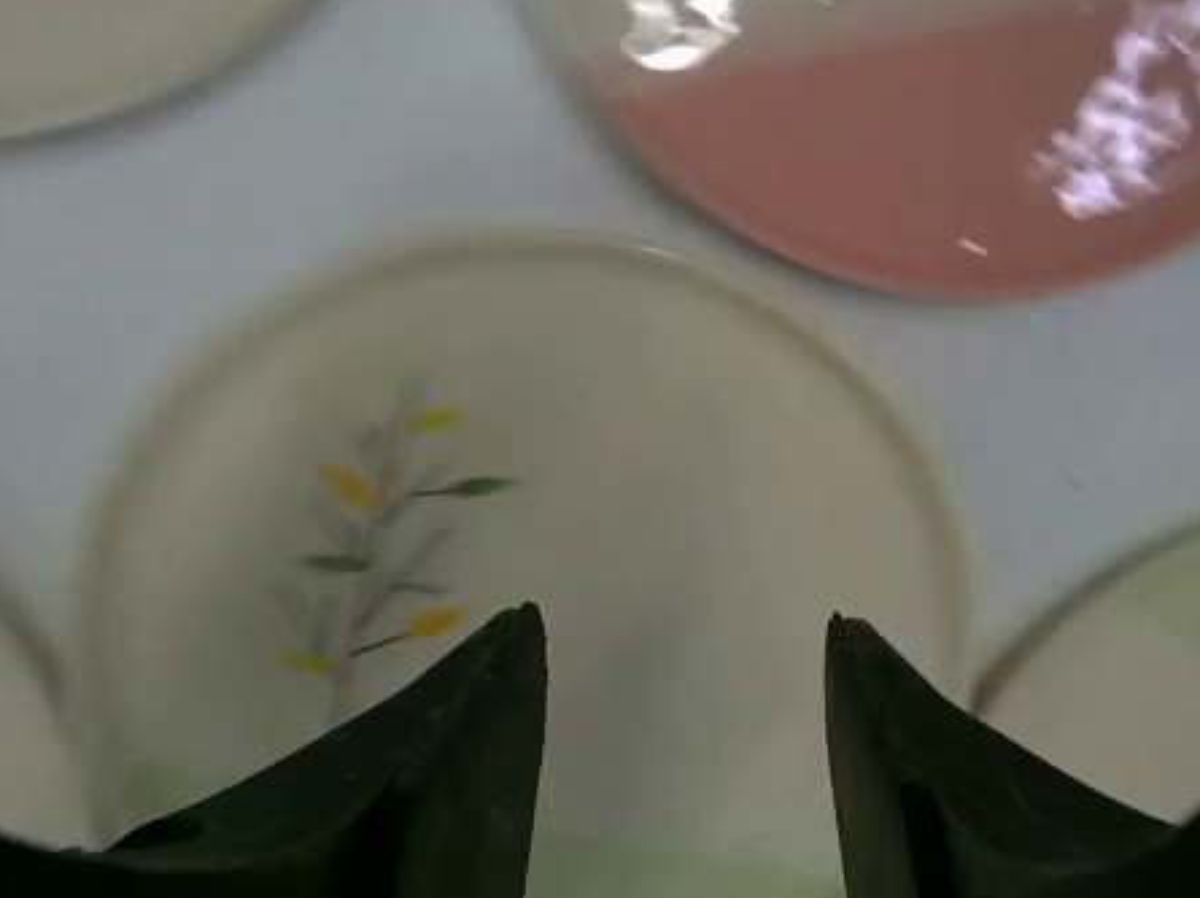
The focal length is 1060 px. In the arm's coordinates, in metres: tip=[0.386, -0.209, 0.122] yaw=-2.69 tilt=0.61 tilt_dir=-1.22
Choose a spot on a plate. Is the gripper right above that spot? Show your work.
Plate: at (947, 76)
Where the gripper would land: (676, 470)
Offset right in the image ~ 0.061 m
Offset up in the image ~ 0.087 m
Image right, in the arm's axes = (cos(yaw), sin(yaw)) = (cos(-2.69), sin(-2.69)) = (-0.900, -0.436)
Image up, in the arm's axes = (-sin(yaw), cos(yaw)) = (0.436, -0.900)
Move = offset right * image right + offset up * image up = 0.061 * (-0.900, -0.436) + 0.087 * (0.436, -0.900) = (-0.017, -0.105) m
New position = tip + move = (0.386, -0.209) + (-0.017, -0.105) = (0.369, -0.314) m
Length of the move = sqrt((-0.017)**2 + (-0.105)**2) = 0.106 m
Lined up (within 0.02 m)? 0.106 >= 0.02, so no
